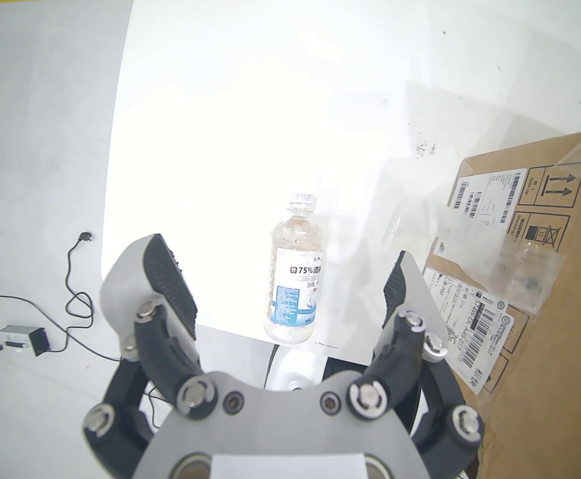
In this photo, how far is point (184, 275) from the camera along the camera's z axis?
1.089 ft

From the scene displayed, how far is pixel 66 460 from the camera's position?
118.1 centimetres

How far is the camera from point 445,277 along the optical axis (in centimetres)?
25.9

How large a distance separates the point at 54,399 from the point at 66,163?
1305 millimetres

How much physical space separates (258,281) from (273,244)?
8.4cm

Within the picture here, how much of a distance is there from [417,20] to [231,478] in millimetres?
419

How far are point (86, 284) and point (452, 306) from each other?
1.378 m

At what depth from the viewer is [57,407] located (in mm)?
1122

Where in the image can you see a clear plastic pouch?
(524, 270)

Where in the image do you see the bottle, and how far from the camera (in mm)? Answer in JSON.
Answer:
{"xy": [294, 274], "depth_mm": 256}

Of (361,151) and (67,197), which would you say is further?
(67,197)

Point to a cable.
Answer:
(79,296)

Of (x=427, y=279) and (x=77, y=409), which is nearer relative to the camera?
(x=427, y=279)

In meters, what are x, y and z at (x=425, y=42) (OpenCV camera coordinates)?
(0.165, -0.240, 0.266)

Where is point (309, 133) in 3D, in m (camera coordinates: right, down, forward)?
(0.024, -0.134, 0.291)

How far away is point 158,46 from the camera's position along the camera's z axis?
0.283 metres

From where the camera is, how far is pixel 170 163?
306 millimetres

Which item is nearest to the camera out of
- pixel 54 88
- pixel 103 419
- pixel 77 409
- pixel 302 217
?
pixel 103 419

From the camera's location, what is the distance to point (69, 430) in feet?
3.747

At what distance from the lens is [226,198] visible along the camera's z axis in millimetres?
310
